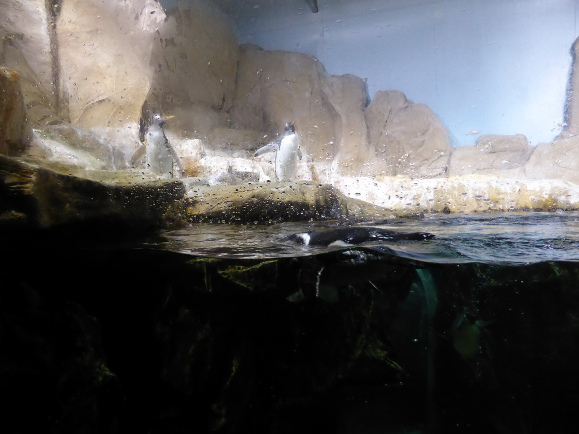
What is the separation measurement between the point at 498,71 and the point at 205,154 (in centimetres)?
587

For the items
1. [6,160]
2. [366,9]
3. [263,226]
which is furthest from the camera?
[366,9]

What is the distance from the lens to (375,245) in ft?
8.67

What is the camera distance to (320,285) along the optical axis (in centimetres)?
285

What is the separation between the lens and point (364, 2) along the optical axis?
4745 millimetres

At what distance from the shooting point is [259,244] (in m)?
2.86

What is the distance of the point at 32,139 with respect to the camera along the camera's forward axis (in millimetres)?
3827

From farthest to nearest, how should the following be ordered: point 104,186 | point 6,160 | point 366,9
point 366,9 → point 104,186 → point 6,160

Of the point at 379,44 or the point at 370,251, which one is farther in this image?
the point at 379,44

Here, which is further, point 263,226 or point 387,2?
point 387,2

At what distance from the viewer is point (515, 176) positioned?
8898 millimetres

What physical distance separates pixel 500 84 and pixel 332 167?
297 cm

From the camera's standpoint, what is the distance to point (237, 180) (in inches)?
258

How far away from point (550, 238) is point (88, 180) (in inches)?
163

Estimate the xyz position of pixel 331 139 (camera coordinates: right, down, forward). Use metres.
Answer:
(1.10, -2.03, 8.25)

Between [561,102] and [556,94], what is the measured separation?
0.18m

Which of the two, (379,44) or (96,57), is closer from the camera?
(379,44)

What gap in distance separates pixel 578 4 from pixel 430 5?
249cm

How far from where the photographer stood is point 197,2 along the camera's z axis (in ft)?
16.4

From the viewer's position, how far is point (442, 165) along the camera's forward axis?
6809 millimetres

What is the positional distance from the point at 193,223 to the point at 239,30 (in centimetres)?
320

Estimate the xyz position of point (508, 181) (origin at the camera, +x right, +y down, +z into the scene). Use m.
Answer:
(5.59, -0.91, 8.12)

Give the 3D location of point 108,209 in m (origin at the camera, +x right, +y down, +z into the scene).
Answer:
(-1.45, -0.06, 2.54)
